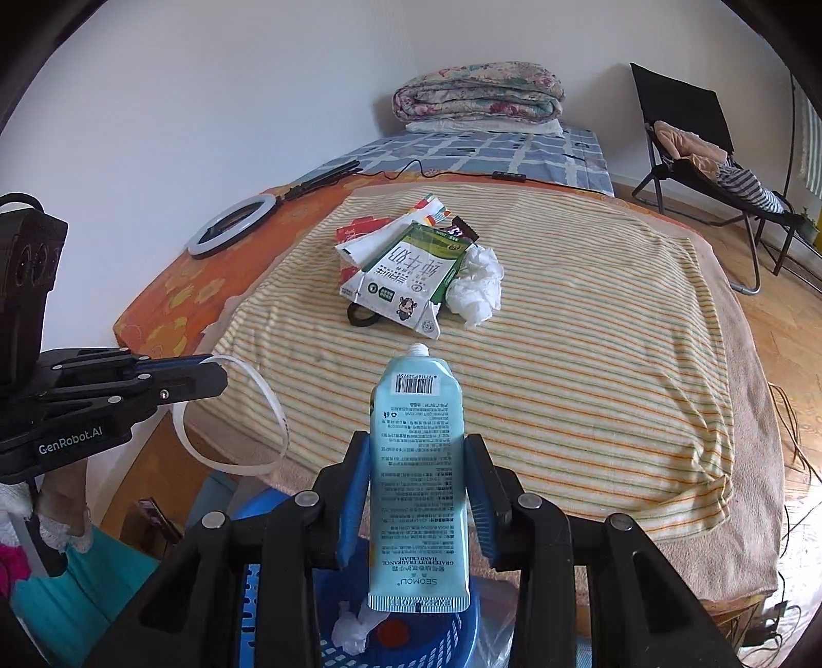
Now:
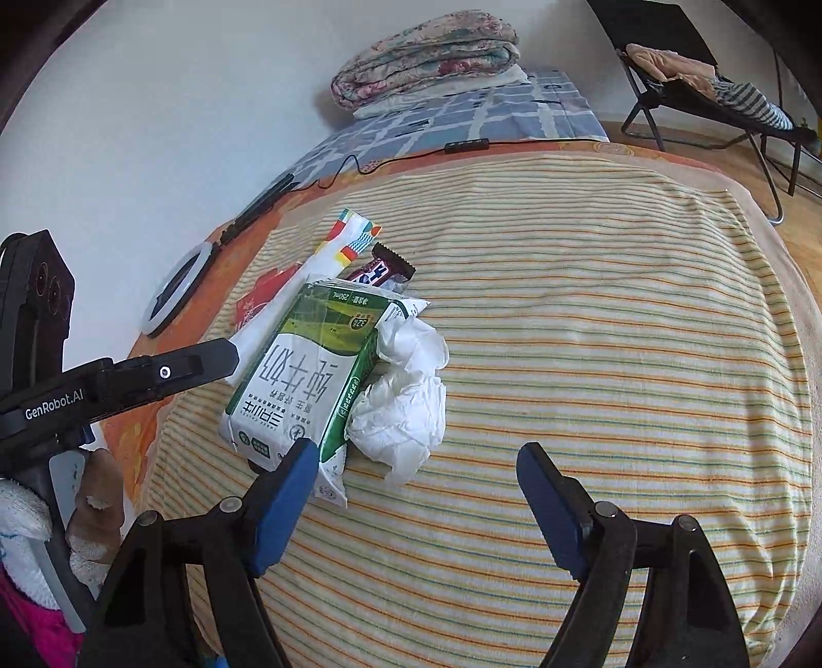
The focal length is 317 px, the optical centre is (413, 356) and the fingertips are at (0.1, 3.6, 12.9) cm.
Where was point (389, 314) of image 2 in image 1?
[473, 247]
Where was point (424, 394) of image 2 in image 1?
[493, 283]
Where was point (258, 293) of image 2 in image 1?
[357, 227]
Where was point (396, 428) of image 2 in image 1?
[480, 292]
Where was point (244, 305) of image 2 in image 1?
[345, 231]
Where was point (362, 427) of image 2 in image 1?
[460, 290]
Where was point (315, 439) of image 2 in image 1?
[429, 293]
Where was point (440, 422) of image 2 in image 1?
[498, 301]
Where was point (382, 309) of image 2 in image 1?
[468, 245]
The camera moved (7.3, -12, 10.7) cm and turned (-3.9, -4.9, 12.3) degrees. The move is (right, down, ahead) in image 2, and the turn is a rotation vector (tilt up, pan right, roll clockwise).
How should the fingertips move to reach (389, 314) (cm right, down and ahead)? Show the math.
In image 1: (473, 247)
Lens distortion: too large to triangulate
Depth by eye ≈ 18.6 cm
Right of the camera = (x − centre x) × depth / focal length = (389 − 413) × 18.6 / 317 = -1.4 cm
Down from the camera = (y − centre y) × depth / focal length = (314 − 356) × 18.6 / 317 = -2.5 cm
From the fingertips = (right, down, depth) − fingertips = (-1.4, -2.5, 18.6) − (0.1, 3.6, 12.9) = (-1.5, -6.1, 5.7) cm
Between the fingers? no
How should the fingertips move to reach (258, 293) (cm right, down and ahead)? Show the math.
In image 1: (357, 227)
Lens distortion: too large to triangulate
Depth by eye ≈ 27.7 cm
Right of the camera ≈ -15.1 cm
Down from the camera ≈ -6.1 cm
From the fingertips = (right, down, depth) − fingertips = (-15.1, -6.1, 27.7) − (0.1, 3.6, 12.9) = (-15.2, -9.7, 14.8) cm
Between the fingers? no
